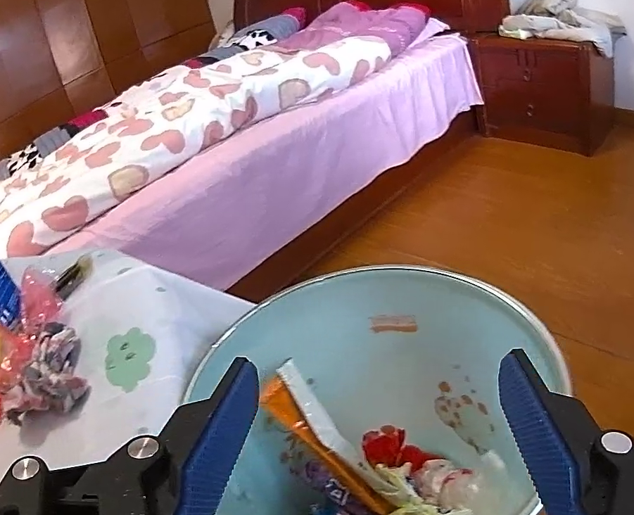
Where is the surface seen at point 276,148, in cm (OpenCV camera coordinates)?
(-11.6, -29.7, 117.2)

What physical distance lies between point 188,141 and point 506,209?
3.345 feet

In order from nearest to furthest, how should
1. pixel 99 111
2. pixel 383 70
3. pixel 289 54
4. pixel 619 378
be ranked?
pixel 619 378 < pixel 383 70 < pixel 289 54 < pixel 99 111

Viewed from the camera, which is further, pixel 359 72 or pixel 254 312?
pixel 359 72

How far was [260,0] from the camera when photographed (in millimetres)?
2599

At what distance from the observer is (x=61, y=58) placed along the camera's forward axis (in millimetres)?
2710

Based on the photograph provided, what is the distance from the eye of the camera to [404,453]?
381mm

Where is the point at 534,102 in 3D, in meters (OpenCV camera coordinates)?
(0.867, -0.635, 1.525)

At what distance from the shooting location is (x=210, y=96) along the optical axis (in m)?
1.196

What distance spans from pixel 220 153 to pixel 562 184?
3.820 feet

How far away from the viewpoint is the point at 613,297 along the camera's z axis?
0.914m

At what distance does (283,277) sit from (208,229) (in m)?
0.312

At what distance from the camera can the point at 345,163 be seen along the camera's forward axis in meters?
1.348

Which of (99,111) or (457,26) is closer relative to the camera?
(457,26)

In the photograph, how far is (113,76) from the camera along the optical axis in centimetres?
305.0

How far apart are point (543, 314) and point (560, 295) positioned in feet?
0.282

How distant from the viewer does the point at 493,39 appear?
59.09 inches
